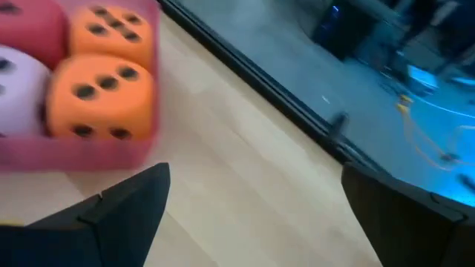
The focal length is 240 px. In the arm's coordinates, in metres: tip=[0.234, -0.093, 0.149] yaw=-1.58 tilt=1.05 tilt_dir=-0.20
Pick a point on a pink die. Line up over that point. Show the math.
Pink die: pixel (24, 71)
Where the gripper would land: (192, 252)
Offset right in the picture ≈ -0.167 m
Offset up in the picture ≈ 0.106 m
Picture right, in the arm's axes = (cos(yaw), sin(yaw)) = (cos(-1.58), sin(-1.58)) = (-0.009, -1.000)
Picture up, in the arm's axes = (-sin(yaw), cos(yaw)) = (1.000, -0.009)
Move = offset right × picture right + offset up × picture up = -0.167 × (-0.009, -1.000) + 0.106 × (1.000, -0.009) = (0.108, 0.166) m
Target = tip + move = (0.234, -0.093) + (0.108, 0.166) = (0.342, 0.073) m
Distance to move = √(0.108² + 0.166²) = 0.198 m
Lined up already (within 0.02 m)? 0.198 ≥ 0.02, so no
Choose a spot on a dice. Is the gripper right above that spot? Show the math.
Dice: pixel (99, 99)
Where the gripper would land: (192, 252)
Offset right in the picture ≈ -0.107 m
Offset up in the picture ≈ 0.096 m
Picture right, in the arm's axes = (cos(yaw), sin(yaw)) = (cos(-1.58), sin(-1.58)) = (-0.009, -1.000)
Picture up, in the arm's axes = (-sin(yaw), cos(yaw)) = (1.000, -0.009)
Move = offset right × picture right + offset up × picture up = -0.107 × (-0.009, -1.000) + 0.096 × (1.000, -0.009) = (0.097, 0.106) m
Target = tip + move = (0.234, -0.093) + (0.097, 0.106) = (0.331, 0.013) m
Distance to move = √(0.097² + 0.106²) = 0.144 m
Lined up (within 0.02 m)? 0.144 ≥ 0.02, so no
